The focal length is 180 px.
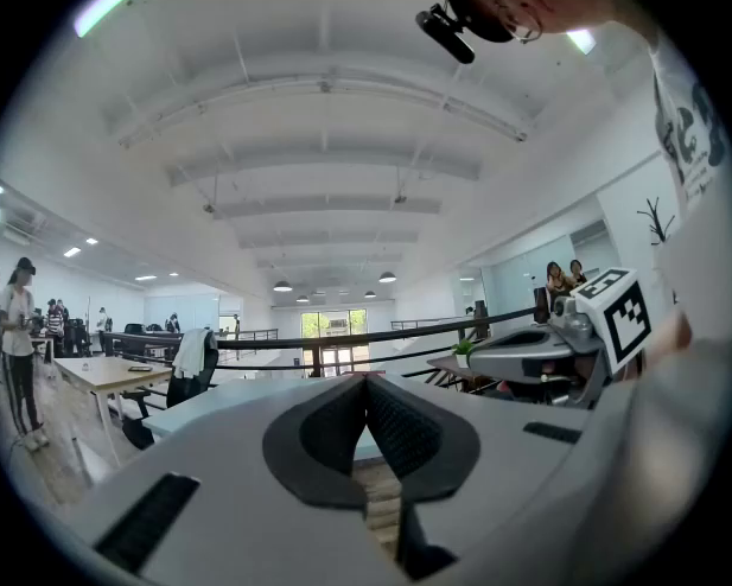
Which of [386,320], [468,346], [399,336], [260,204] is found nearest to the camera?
[468,346]

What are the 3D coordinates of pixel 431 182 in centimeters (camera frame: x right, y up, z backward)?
(139.6, 236.8, -332.1)

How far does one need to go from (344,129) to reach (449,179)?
2.366m

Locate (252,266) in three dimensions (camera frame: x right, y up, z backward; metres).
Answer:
(-3.696, 0.859, -5.185)

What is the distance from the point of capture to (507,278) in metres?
4.350

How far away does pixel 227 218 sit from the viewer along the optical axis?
3.392m

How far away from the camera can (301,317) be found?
622.3cm

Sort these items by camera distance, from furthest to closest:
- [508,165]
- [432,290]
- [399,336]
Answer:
1. [432,290]
2. [508,165]
3. [399,336]

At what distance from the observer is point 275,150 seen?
2193mm

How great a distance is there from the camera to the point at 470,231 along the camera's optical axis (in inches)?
142.29

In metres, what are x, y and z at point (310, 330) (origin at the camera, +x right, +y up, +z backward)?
(-1.972, -1.329, -6.094)

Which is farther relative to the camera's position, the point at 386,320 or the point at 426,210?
the point at 386,320

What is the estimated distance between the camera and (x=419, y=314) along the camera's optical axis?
5583 mm

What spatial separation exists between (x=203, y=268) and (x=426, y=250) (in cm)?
592.2

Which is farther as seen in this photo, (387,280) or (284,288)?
(387,280)

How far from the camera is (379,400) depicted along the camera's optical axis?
0.089 meters

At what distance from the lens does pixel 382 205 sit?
4042mm

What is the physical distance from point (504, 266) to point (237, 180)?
685.0 cm

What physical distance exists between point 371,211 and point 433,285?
2.737 meters

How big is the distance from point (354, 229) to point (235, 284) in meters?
3.708

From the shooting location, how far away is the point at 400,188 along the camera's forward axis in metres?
3.200

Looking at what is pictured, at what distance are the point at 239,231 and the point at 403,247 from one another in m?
5.149

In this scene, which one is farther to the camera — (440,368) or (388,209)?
(388,209)
